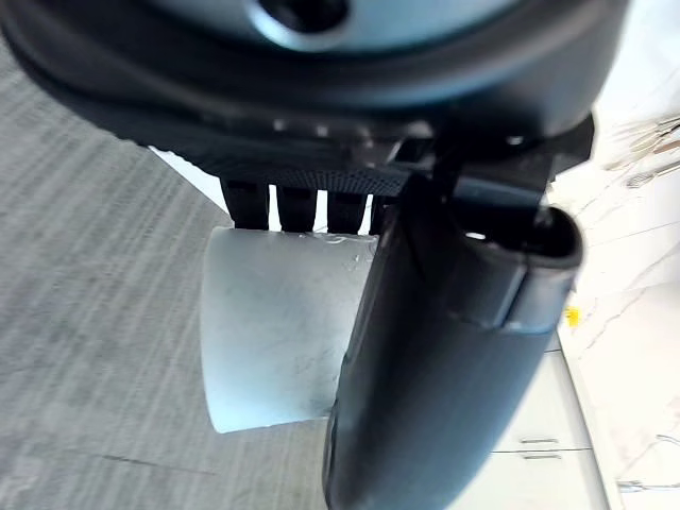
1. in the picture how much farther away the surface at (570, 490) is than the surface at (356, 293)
around 104.2 centimeters
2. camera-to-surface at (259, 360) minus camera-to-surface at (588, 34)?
around 5.5 centimeters
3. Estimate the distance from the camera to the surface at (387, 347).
around 6.0 centimeters
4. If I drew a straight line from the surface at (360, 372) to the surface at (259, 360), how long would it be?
around 4.2 centimeters
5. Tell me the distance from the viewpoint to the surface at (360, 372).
around 6.7 centimeters
